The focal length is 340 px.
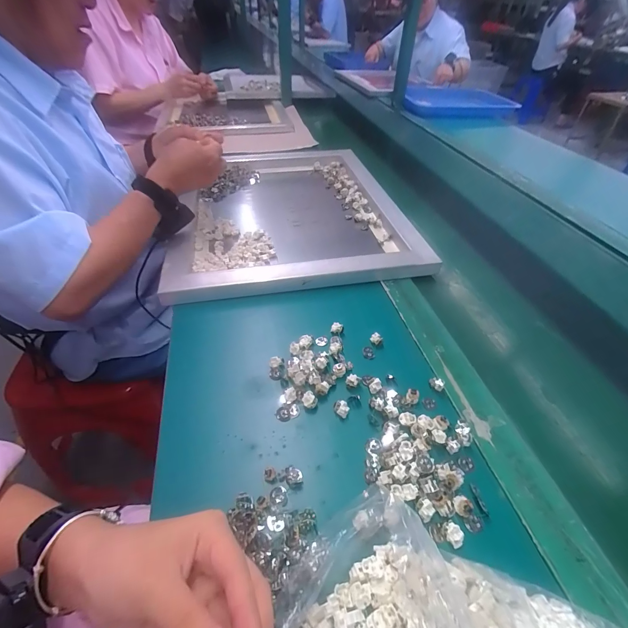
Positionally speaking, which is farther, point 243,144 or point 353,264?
point 243,144

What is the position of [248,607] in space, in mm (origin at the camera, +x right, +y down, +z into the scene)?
(-34, 150, 172)

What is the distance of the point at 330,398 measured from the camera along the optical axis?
0.375 m

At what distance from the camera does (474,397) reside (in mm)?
371

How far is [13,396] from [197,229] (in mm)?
497

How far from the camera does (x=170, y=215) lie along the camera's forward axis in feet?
1.670

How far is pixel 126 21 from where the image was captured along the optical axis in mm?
1144

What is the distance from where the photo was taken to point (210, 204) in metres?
0.695

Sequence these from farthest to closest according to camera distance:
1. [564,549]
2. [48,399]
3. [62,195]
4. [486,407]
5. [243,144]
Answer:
[243,144], [48,399], [62,195], [486,407], [564,549]

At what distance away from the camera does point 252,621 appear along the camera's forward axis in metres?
0.167

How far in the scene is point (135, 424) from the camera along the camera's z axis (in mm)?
739

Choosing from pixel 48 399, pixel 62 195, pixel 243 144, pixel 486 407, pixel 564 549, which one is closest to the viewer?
pixel 564 549

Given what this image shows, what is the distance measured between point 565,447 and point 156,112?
4.939ft

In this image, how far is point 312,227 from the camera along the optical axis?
636 millimetres

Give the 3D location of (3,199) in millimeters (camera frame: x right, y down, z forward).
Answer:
(-339, -125, 367)

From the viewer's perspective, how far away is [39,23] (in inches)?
17.48

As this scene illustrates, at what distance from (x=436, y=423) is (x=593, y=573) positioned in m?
0.151

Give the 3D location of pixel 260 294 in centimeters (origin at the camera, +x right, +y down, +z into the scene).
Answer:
(-7.9, -2.9, 49.3)

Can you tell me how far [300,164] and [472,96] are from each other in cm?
103.8

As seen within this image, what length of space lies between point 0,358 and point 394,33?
2713 mm

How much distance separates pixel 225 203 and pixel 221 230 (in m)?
0.133

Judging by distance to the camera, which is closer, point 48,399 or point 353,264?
point 353,264

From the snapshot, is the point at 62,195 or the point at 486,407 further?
the point at 62,195
